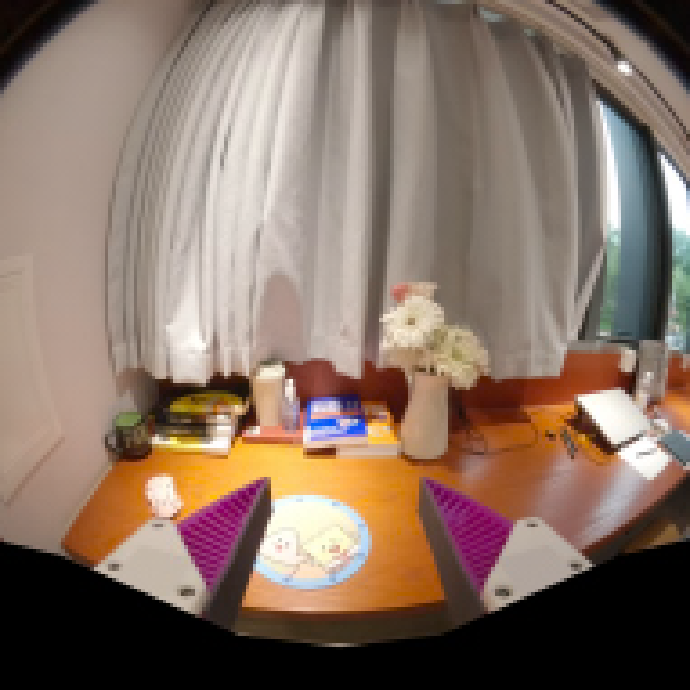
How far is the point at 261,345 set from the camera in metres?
0.70

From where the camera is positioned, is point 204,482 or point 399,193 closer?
point 204,482

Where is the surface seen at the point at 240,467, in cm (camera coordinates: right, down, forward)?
(-23.4, 27.2, 64.0)

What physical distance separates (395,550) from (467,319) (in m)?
0.62

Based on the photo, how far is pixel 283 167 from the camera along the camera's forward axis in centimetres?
58.1

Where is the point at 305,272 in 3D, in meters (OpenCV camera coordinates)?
(-0.091, -0.168, 0.716)

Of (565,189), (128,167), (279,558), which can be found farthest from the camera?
(565,189)

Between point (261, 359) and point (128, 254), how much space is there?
42.6cm

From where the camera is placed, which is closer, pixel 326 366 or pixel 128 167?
pixel 128 167

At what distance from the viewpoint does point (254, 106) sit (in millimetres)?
531

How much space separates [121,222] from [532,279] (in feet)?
3.32

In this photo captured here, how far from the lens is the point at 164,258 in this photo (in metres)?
0.56

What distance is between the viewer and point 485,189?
2.256ft

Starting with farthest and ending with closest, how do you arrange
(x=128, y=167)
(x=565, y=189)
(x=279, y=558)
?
(x=565, y=189), (x=128, y=167), (x=279, y=558)

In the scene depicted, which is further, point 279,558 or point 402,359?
point 402,359

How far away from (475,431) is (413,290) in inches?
17.81

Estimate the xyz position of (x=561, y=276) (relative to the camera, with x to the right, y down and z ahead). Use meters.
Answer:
(0.591, -0.195, 0.698)

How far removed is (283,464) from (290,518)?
17.1 centimetres

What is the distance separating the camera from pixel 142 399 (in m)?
0.76

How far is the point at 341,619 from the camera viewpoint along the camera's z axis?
0.33 meters

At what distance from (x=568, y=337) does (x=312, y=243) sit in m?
0.76

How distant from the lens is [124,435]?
57.6 cm

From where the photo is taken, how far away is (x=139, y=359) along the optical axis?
2.194 feet
